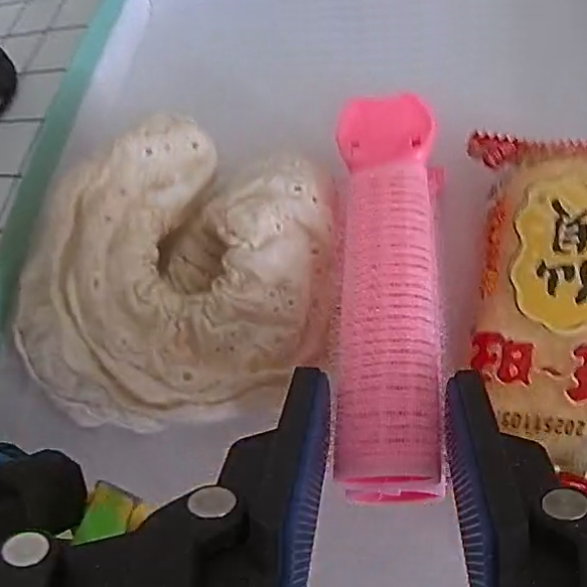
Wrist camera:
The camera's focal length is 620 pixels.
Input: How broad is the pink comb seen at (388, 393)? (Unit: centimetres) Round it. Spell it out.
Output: Two centimetres
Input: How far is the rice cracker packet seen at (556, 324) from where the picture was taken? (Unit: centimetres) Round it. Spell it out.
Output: Fourteen centimetres
